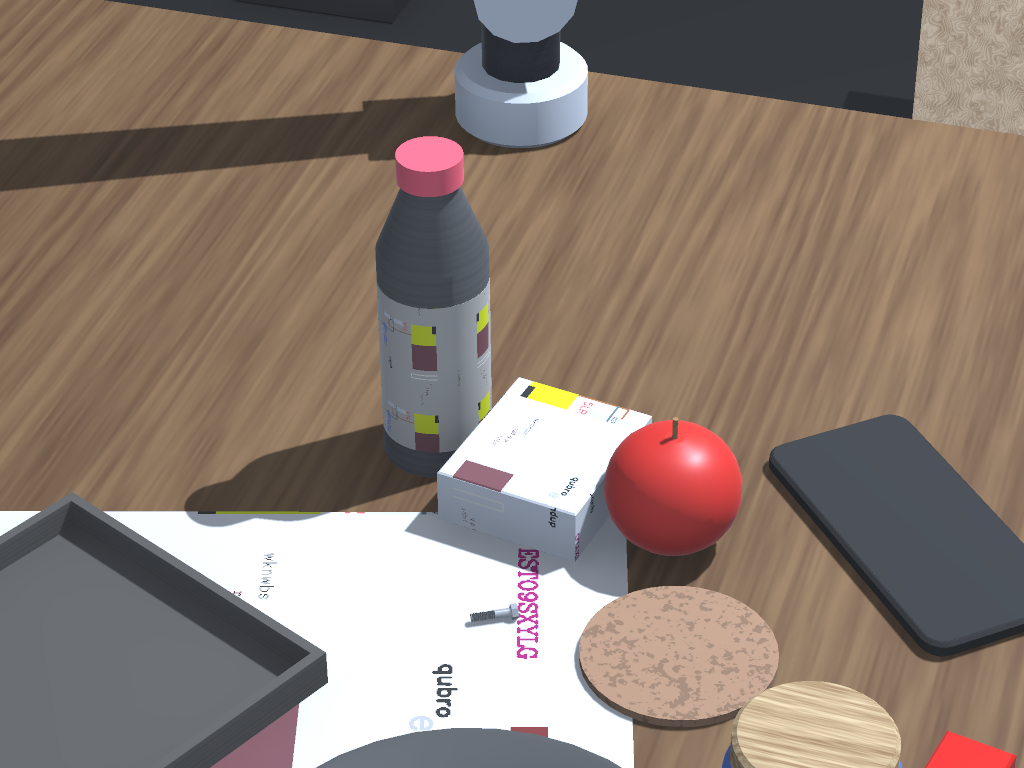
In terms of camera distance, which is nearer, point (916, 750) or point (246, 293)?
point (916, 750)

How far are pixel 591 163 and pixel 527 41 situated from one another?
0.253ft

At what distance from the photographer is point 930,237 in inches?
55.18

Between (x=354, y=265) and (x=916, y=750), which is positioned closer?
(x=916, y=750)

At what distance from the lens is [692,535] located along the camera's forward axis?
1.163 meters

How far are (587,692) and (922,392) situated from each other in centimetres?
27.1

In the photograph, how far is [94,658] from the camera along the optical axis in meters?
1.135

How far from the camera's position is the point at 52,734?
3.600 feet

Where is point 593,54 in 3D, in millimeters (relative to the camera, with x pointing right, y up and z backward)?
(106, 427, -3431)

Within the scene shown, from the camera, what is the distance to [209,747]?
107.9cm

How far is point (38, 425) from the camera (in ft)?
4.181

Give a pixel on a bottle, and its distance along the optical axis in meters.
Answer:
(432,310), 1.183 meters

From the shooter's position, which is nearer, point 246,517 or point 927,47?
point 246,517

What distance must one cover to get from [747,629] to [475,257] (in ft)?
0.669

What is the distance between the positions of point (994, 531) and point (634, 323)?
0.235 metres

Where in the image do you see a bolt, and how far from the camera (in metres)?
[496,613], 1.154 metres

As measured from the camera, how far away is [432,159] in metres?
1.161

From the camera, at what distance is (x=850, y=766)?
0.948 meters

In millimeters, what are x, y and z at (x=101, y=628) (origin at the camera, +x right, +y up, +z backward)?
(-178, -106, -1150)
